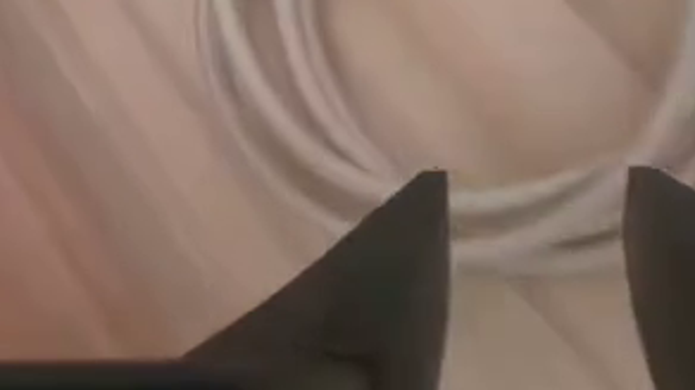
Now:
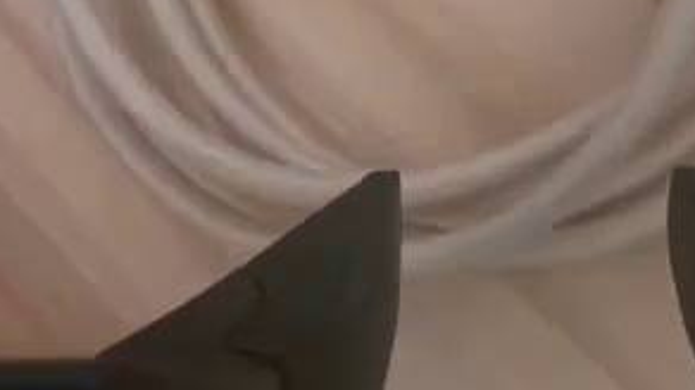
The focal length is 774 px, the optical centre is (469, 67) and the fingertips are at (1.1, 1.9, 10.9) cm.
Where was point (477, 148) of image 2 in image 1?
[506, 180]
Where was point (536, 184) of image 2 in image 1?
[549, 211]
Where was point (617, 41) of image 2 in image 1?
[617, 113]
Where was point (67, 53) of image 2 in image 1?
[214, 78]
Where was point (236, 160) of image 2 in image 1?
[331, 165]
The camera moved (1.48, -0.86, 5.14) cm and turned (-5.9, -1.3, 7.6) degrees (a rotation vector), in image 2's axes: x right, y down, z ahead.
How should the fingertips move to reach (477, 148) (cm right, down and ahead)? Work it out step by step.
Match in image 1: (506, 180)
Lens distortion: small
Corrected for the turn = (506, 180) rotated by (5.9, 1.3, -7.6) degrees = (532, 93)
Shift in x = 532 − 477 = 55 px
Pixels from centre = 532 − 469 = 63 px
Depth = (focal length × move right − pixels from centre × move ahead) ÷ shift = (774 × 1.48 − 63 × 5.14) ÷ 55 = (1145.52 − 323.82) ÷ 55 = 821.7 ÷ 55 = 14.9 cm
Right of the camera = (x − centre x) × depth ÷ focal length = (477 − 469) × 14.9 ÷ 774 = 0.2 cm
Down from the camera = (y − centre y) × depth ÷ focal length = (148 − 67) × 14.9 ÷ 774 = 1.6 cm
From the fingertips = (right, down, depth) − fingertips = (0.2, 1.6, 14.9) − (1.1, 1.9, 10.9) = (-0.9, -0.3, 4.0) cm
Between the fingers? no
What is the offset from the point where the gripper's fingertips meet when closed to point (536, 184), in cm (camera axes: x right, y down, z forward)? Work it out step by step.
Match in image 1: (549, 211)
Lens distortion: small
Corrected for the turn = (549, 211) rotated by (5.9, 1.3, -7.6) degrees = (579, 118)
Shift in y = 118 − 184 = -66 px
Pixels from centre = 118 − 67 = 51 px
Depth = (focal length × move down − pixels from centre × move ahead) ÷ shift = (774 × (-0.86) − 51 × 5.14) ÷ (-66) = (-665.64 − 262.14) ÷ (-66) = -927.78 ÷ (-66) = 14.1 cm
Right of the camera = (x − centre x) × depth ÷ focal length = (536 − 469) × 14.1 ÷ 774 = 1.2 cm
Down from the camera = (y − centre y) × depth ÷ focal length = (184 − 67) × 14.1 ÷ 774 = 2.1 cm
From the fingertips = (right, down, depth) − fingertips = (1.2, 2.1, 14.1) − (1.1, 1.9, 10.9) = (0.1, 0.2, 3.2) cm
Between the fingers? no
